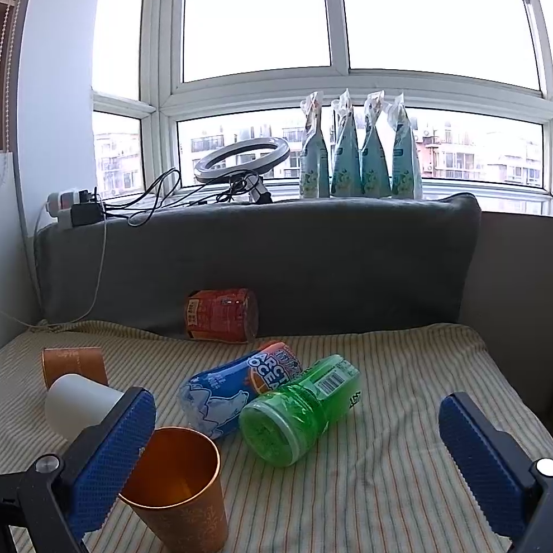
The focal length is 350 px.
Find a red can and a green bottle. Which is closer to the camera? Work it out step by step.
Red can: pixel (225, 316), depth ≈ 48.3 cm
Green bottle: pixel (281, 424), depth ≈ 25.8 cm
Comparison: 25.8 < 48.3
Closer: green bottle
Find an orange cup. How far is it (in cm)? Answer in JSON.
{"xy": [172, 487], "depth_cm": 22.0}
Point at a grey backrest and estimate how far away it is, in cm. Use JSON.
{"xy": [324, 266], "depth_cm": 52.4}
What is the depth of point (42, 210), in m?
0.606
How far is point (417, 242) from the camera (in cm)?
49.8
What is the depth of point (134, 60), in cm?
101.5
